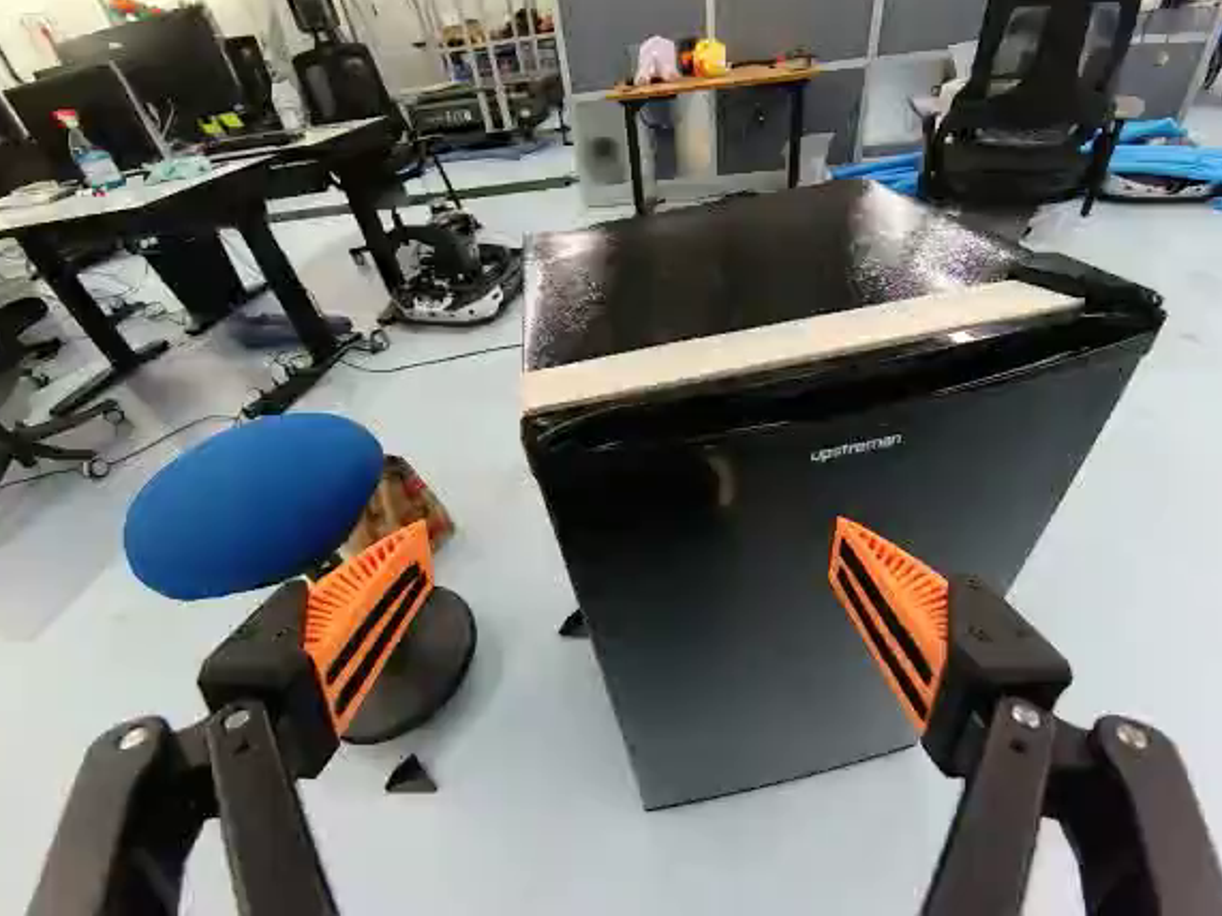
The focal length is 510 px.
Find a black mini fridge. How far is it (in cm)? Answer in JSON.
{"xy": [756, 369], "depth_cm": 36.1}
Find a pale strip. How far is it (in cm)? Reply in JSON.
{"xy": [792, 343], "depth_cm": 37.9}
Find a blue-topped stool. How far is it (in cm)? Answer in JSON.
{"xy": [255, 508], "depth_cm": 61.8}
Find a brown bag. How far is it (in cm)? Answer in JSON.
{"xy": [403, 499], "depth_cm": 115.7}
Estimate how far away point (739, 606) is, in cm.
48.0
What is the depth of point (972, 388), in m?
0.360
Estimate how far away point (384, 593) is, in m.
0.150
